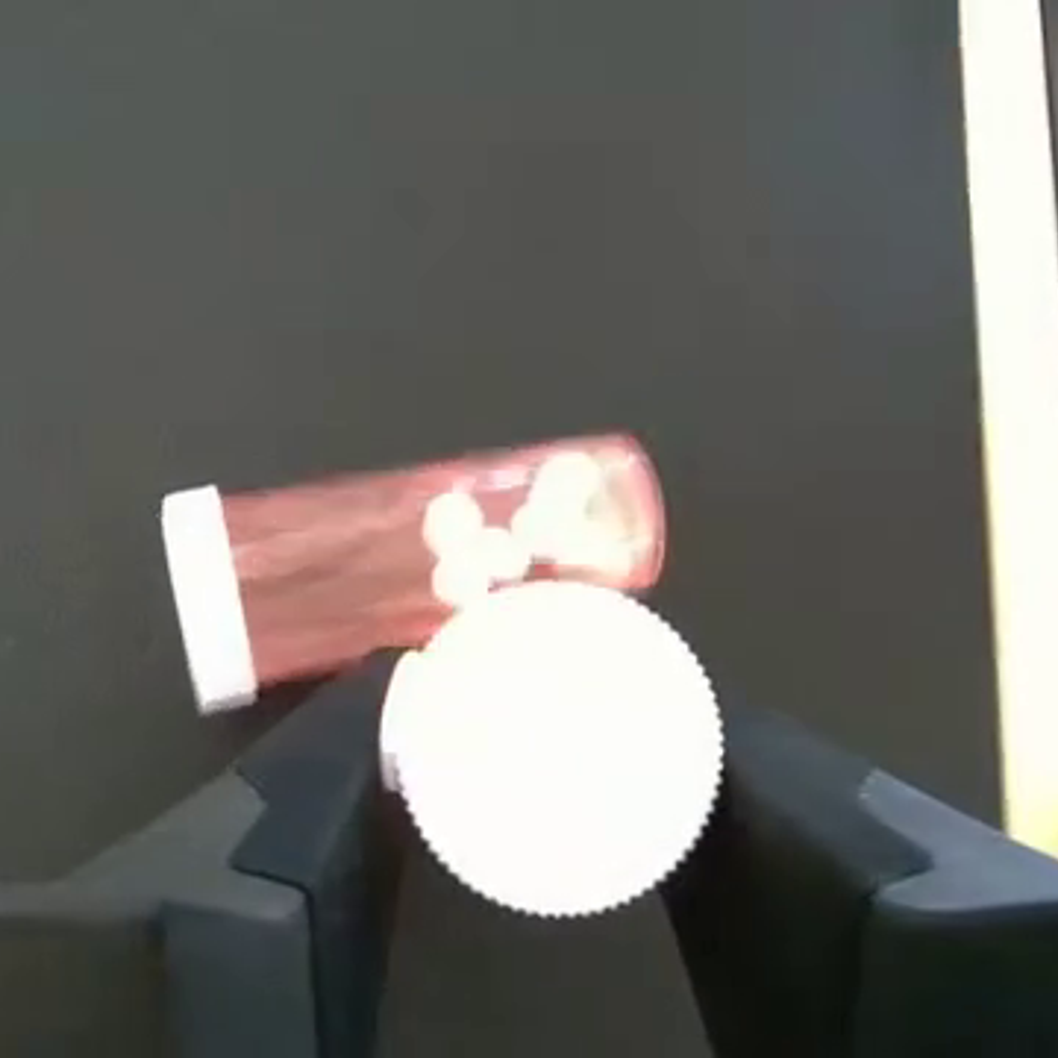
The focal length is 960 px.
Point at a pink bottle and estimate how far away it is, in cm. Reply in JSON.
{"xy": [321, 571], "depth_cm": 12.0}
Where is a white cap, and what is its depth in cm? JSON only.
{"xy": [198, 548], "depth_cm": 11.9}
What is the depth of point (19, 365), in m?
0.137
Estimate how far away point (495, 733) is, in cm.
7.6
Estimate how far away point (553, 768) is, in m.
0.075
